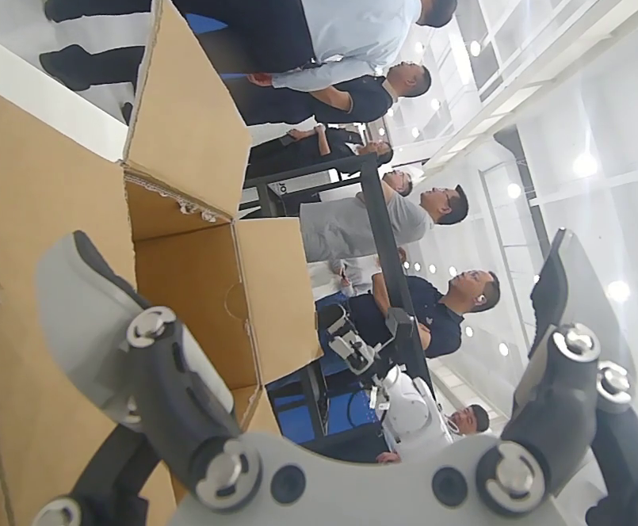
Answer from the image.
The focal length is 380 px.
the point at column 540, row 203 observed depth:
5.2 m
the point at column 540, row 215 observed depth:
5.3 m
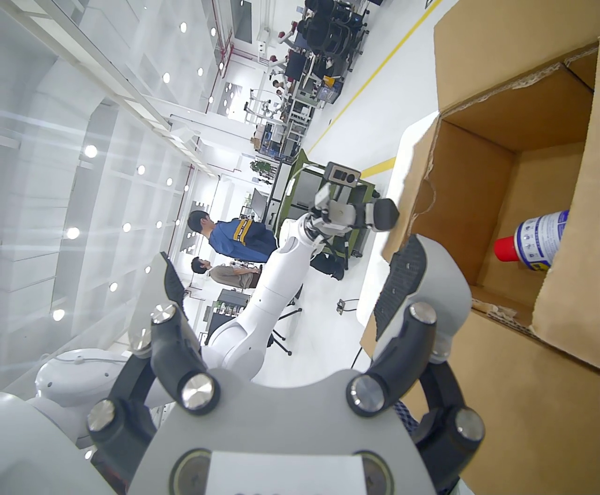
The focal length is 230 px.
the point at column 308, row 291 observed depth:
3.0 m
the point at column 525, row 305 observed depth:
0.3 m
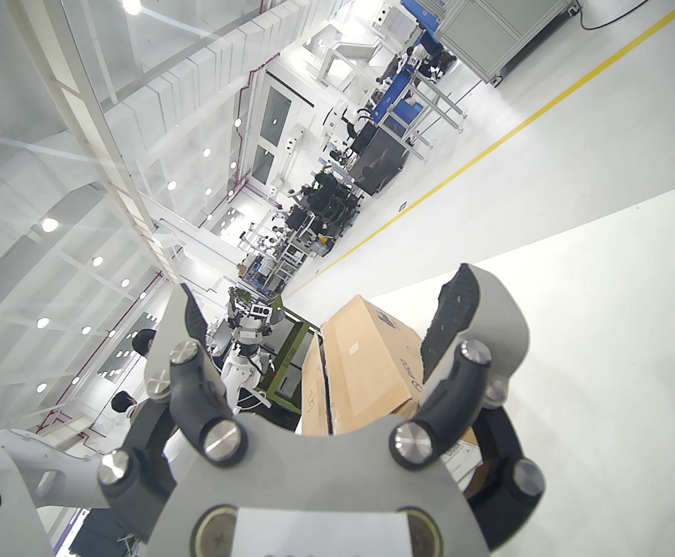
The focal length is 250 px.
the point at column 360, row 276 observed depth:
3.0 m
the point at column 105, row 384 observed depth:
5.2 m
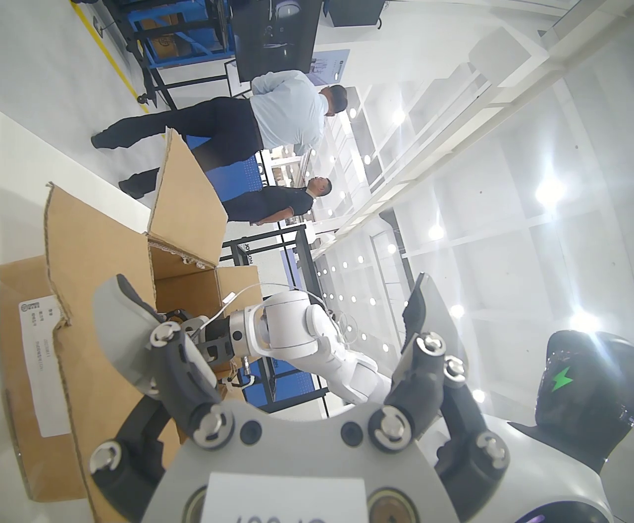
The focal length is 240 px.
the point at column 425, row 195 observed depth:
4.7 m
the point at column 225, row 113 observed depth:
1.4 m
